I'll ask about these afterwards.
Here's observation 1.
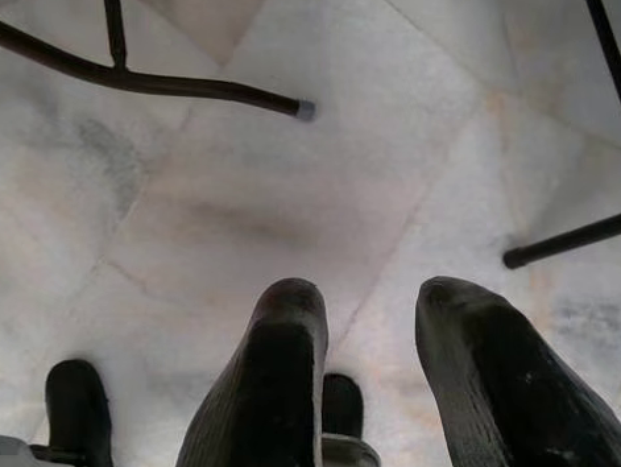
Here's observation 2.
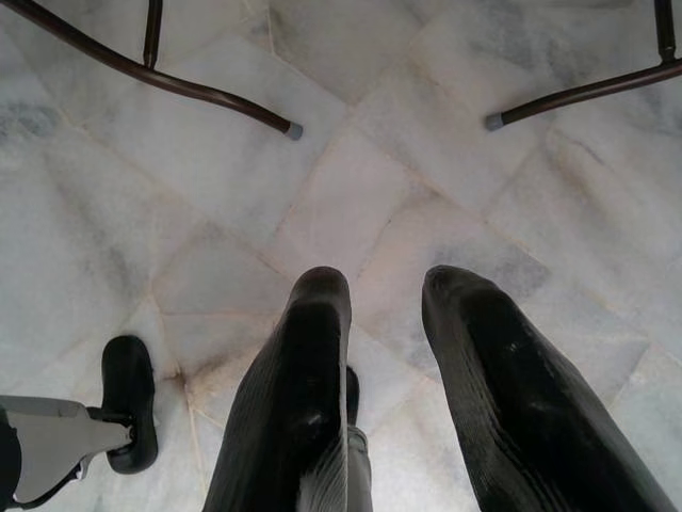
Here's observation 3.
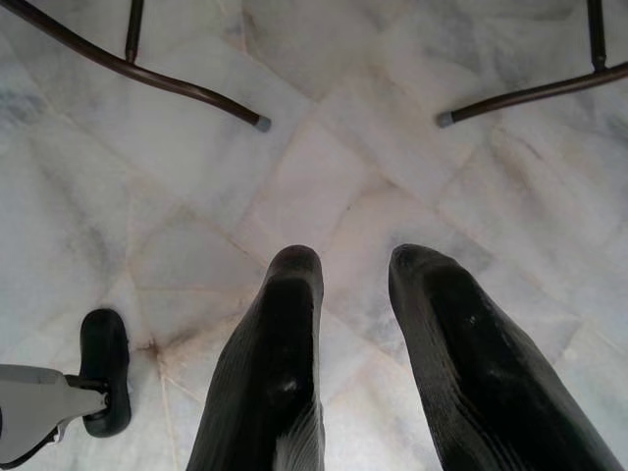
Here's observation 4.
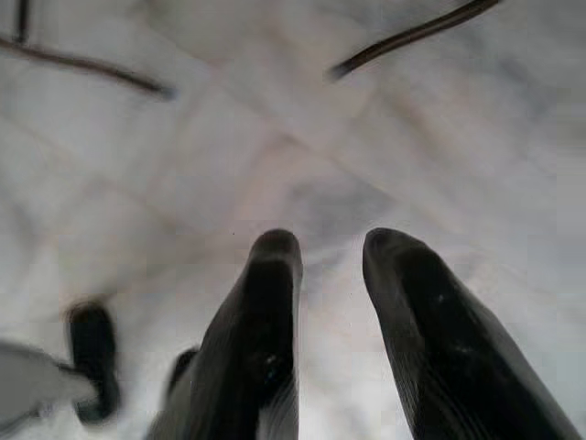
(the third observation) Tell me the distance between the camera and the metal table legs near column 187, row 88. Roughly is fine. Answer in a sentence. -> I'd say 24 in.
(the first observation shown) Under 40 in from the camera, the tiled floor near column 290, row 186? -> Yes
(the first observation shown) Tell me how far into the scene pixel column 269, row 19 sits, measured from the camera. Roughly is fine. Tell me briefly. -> 29 in, roughly.
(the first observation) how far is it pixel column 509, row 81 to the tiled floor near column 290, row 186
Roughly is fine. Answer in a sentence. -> I'd say 12 in.
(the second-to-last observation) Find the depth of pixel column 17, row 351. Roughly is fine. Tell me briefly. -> 25 in, roughly.
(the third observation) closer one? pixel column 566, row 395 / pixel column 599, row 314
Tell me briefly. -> pixel column 566, row 395
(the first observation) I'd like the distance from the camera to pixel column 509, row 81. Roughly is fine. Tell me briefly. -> 27 in from the camera.
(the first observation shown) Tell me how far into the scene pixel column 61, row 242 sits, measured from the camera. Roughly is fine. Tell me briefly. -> Somewhere near 27 in.
